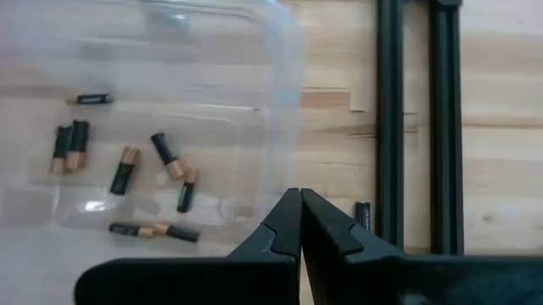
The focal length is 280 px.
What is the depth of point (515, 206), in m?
0.27
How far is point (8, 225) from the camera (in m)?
0.28
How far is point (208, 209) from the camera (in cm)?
27.6
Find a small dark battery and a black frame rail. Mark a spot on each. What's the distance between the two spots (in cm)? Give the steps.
Small dark battery: pixel (131, 152), depth ≈ 28.0 cm
Black frame rail: pixel (447, 206), depth ≈ 26.1 cm
Gap in the image plane ≈ 31.6 cm
Depth gap = 28.0 − 26.1 = 1.9 cm
Total distance = √(gap in the image plane² + depth gap²) = √(31.6² + 1.9²) = 31.7 cm
